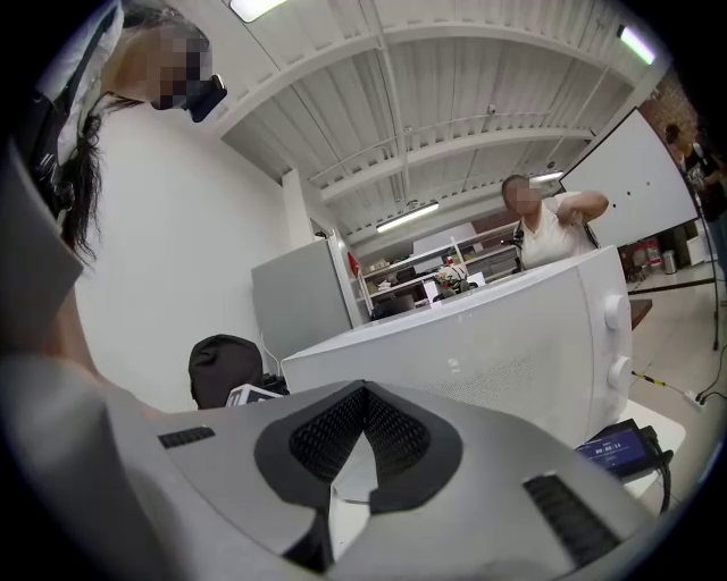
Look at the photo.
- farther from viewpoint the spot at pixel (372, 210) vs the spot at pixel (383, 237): spot at pixel (383, 237)
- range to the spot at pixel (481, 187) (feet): 10.0
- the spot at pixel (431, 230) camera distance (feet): 11.9
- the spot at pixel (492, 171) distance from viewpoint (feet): 8.3
